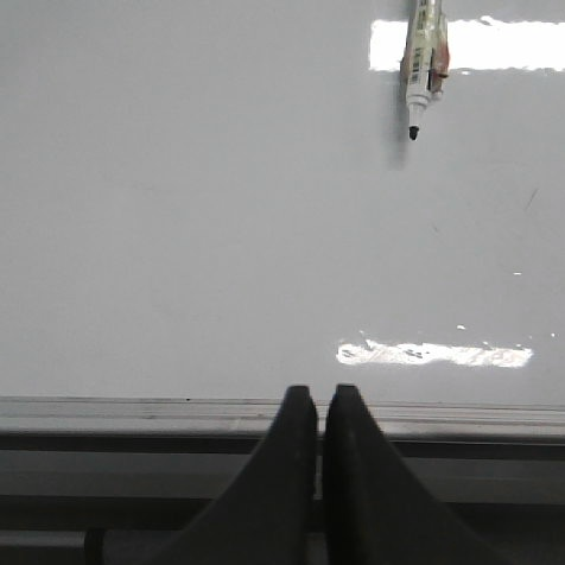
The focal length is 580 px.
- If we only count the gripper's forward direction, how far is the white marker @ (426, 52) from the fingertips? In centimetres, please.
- Approximately 28.3 centimetres.
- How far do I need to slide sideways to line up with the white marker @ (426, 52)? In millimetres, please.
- 67 millimetres right.
